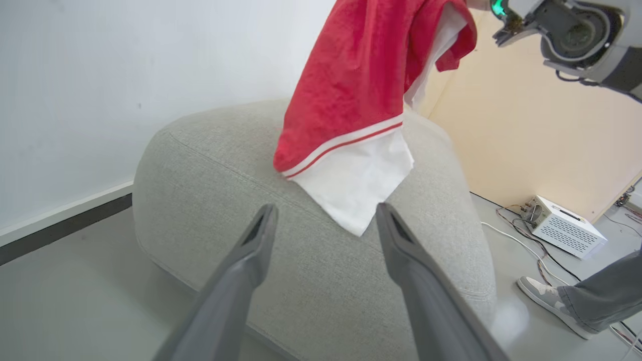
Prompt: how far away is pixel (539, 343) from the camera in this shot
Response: Approximately 671 millimeters.

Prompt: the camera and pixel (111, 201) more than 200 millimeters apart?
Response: Yes.

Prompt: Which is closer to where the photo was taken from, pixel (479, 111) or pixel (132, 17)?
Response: Pixel (132, 17).

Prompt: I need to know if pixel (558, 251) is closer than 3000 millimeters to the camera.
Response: Yes.

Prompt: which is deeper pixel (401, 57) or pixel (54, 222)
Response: Pixel (54, 222).

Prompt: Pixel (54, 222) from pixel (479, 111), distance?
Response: Approximately 1686 millimeters.

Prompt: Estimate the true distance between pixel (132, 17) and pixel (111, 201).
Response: Approximately 390 millimeters.

